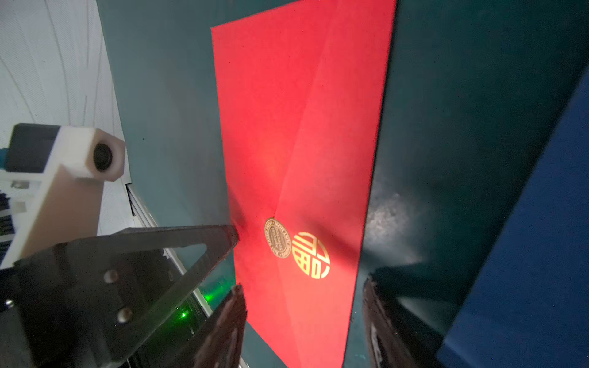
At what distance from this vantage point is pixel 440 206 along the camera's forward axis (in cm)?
6.8

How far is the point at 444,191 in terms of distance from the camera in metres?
0.066

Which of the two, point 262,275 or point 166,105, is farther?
point 166,105

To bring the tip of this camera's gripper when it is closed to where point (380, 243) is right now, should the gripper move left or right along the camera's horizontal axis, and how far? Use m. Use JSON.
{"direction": "right", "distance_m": 0.033}

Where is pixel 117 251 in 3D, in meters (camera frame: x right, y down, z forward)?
(-0.094, 0.034, 0.107)

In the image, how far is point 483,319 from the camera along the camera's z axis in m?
0.067

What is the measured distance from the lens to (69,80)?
1.002 ft

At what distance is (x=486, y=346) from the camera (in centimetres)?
6.8

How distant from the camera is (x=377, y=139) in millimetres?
76

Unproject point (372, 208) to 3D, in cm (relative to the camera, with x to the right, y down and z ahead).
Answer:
(3.0, 1.1, 8.3)

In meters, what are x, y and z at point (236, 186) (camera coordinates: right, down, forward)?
(-0.045, 0.004, 0.148)

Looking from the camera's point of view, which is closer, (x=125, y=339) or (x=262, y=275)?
(x=125, y=339)

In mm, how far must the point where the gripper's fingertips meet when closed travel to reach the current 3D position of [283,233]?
37

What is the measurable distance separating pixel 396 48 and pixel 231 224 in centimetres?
15.1

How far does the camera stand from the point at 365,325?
93 millimetres

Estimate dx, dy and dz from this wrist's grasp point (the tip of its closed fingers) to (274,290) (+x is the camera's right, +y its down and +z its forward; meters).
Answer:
(-0.018, 0.022, 0.051)

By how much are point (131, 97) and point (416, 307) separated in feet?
1.196

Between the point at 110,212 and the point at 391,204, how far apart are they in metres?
0.557

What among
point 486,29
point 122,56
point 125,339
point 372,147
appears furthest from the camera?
point 122,56

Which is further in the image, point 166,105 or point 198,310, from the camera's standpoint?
point 198,310

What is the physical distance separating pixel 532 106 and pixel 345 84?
5.1 centimetres

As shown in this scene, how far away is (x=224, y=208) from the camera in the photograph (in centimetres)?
16.8

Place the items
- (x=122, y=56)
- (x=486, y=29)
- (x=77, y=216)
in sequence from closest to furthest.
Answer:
(x=486, y=29), (x=77, y=216), (x=122, y=56)

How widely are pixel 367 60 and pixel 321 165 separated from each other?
0.041 meters

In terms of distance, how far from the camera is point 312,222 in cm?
10.6

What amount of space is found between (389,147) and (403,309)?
6.2 centimetres

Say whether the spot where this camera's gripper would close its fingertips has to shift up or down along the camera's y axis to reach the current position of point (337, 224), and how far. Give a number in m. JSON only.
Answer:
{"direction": "up", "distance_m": 0.032}
